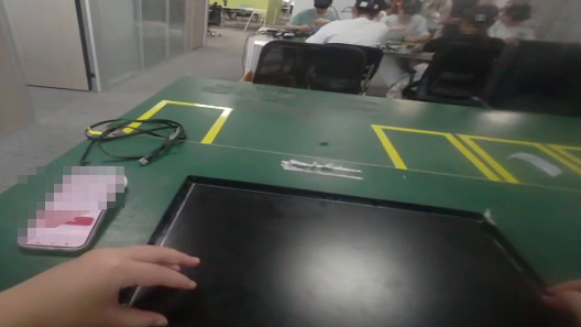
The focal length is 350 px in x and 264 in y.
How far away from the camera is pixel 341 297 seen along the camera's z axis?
1514 millimetres

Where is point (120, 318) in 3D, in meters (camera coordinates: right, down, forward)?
(-0.135, 0.163, 0.263)

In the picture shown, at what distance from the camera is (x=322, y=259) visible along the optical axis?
1.404 meters

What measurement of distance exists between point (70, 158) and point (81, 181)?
0.534 feet

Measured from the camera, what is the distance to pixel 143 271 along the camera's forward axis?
27.1 cm

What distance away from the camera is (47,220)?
362mm

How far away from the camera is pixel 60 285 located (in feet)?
0.771

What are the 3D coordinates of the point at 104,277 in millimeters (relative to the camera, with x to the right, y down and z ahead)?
(-141, 115, 248)

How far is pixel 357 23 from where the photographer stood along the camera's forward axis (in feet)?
7.880

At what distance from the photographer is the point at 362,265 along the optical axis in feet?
4.706

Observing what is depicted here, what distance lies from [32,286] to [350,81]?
4.937 ft

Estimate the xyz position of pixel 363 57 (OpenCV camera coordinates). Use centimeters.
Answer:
(29.0, -58.0, 146.8)

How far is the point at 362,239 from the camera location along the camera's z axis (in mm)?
1362

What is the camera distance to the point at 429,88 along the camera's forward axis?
2.656 metres
